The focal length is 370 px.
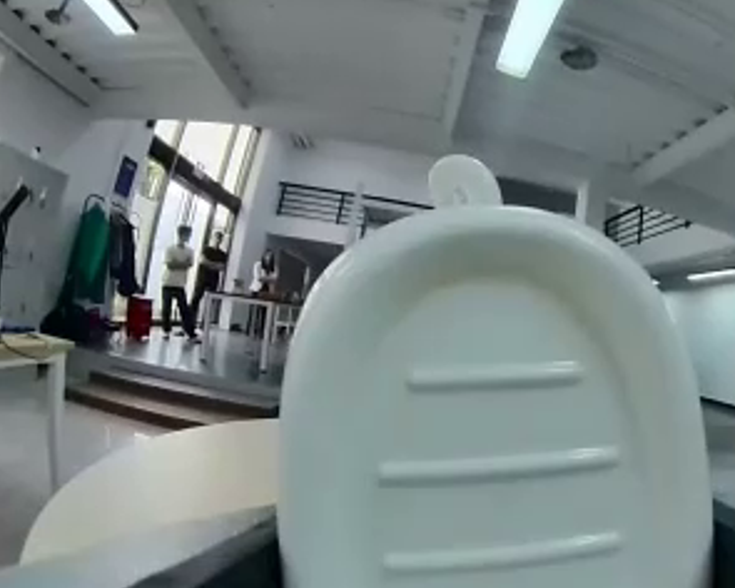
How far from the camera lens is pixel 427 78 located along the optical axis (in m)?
2.56

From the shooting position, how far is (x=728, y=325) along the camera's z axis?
372.3 cm

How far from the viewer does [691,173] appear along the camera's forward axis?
247.5 cm

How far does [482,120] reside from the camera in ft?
9.52

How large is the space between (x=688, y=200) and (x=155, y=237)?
20.996ft

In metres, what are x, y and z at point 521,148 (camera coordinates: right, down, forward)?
(1.286, -1.319, 2.993)

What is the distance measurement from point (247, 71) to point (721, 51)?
10.919ft

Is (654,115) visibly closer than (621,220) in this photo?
Yes

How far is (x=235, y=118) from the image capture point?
328.4cm

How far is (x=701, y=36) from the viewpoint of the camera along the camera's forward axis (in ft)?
4.12

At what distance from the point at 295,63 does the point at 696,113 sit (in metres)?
2.96

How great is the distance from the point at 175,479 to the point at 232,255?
5421mm

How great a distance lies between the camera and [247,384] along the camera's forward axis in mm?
3183

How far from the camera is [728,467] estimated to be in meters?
2.03

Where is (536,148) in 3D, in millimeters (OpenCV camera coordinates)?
(1423, -1332, 2971)

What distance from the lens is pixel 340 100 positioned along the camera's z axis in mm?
3149

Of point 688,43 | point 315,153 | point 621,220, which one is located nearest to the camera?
point 688,43

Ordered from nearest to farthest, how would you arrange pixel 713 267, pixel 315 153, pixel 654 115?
pixel 654 115, pixel 713 267, pixel 315 153

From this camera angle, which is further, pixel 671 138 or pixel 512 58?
pixel 671 138

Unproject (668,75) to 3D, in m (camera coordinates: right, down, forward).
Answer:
(1.714, -1.416, 1.616)

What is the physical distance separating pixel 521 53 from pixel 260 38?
185.9 cm

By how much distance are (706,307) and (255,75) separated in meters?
6.54

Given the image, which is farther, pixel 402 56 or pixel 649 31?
pixel 402 56
